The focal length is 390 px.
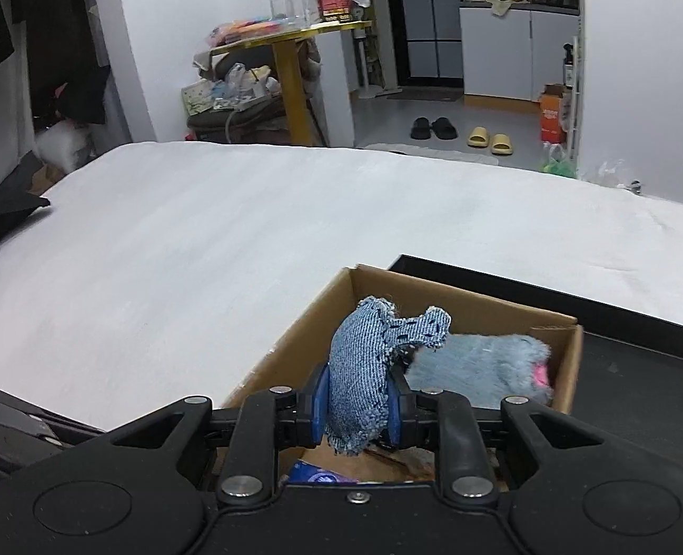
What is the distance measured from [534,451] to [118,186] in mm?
910

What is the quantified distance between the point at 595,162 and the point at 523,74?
1.17 m

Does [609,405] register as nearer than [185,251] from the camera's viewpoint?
Yes

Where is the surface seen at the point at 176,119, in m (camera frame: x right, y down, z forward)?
(-0.665, -0.630, 1.384)

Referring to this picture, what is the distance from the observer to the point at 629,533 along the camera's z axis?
38 millimetres

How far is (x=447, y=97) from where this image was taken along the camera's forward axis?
243.9 centimetres

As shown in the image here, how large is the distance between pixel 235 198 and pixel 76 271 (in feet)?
0.90

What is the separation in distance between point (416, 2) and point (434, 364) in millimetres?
3011

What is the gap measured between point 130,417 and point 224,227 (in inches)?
11.73

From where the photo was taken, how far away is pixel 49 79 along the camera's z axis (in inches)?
62.01

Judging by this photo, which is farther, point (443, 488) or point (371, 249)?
point (371, 249)

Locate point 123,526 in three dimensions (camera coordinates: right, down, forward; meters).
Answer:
(-0.035, 0.039, 0.045)

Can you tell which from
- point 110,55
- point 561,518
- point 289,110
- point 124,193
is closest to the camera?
point 561,518

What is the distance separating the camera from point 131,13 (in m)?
1.05

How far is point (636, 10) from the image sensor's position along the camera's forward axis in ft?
2.36

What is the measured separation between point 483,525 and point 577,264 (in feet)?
1.22

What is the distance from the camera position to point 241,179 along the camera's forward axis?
0.65m

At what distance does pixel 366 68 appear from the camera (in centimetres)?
267.0

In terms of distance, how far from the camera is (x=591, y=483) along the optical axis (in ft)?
0.17

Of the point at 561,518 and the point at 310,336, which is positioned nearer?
the point at 561,518

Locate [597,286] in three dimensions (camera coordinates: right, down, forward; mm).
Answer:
(244, 8, 318)

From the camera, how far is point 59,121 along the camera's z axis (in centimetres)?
170.2

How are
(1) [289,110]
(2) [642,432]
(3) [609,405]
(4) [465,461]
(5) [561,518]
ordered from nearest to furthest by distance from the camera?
(5) [561,518] → (4) [465,461] → (2) [642,432] → (3) [609,405] → (1) [289,110]
